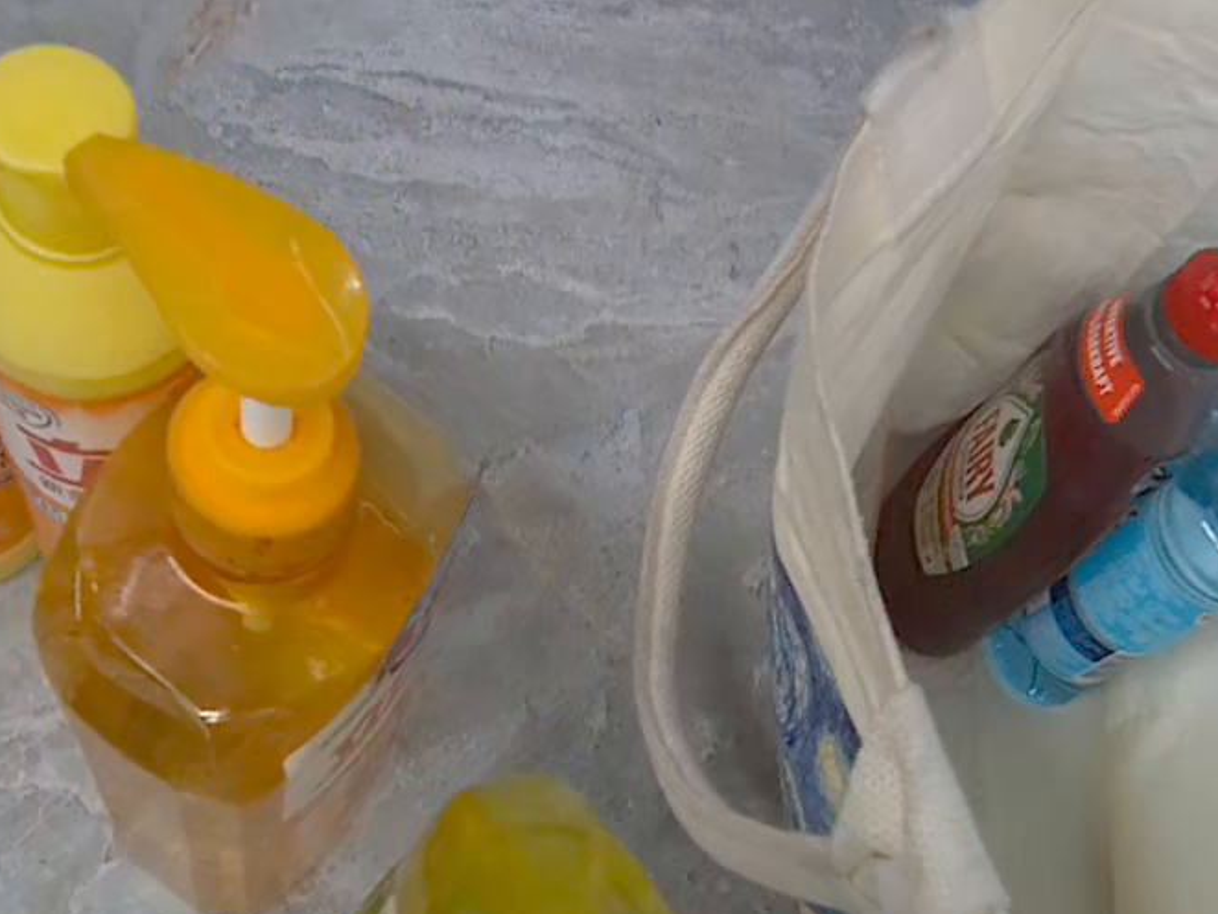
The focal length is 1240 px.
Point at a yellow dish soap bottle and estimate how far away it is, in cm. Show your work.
Location: (260, 537)
Edge pixels: (71, 520), (446, 546)
Apparent size = √((446 - 71)² + (546 - 520)²) = 376 px
Actual size ≈ 7.4 cm
Depth = focal length · actual size / apparent size = 1240 · 7.4 / 376 = 24.4 cm
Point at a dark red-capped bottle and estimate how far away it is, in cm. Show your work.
Location: (1047, 459)
Edge pixels: (1020, 367), (1135, 497)
Apparent size = √((1135 - 1020)² + (497 - 367)²) = 174 px
Actual size ≈ 5.8 cm
Depth = focal length · actual size / apparent size = 1240 · 5.8 / 174 = 41.3 cm
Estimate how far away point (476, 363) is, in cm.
51.0
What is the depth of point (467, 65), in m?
0.56
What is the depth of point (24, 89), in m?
0.22
